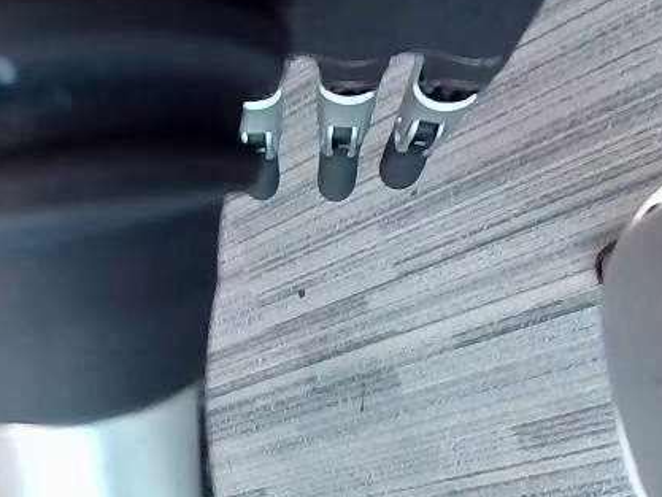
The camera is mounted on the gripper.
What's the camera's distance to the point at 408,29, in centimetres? Its depth is about 7.4 centimetres.
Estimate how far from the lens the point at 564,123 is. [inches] Roughly 22.0 inches.
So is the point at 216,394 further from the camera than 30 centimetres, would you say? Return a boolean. true
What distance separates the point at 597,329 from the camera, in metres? About 0.520 metres from the camera.
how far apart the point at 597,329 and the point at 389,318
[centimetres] My estimate is 20.7 centimetres.
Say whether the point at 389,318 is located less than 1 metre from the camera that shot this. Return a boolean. true
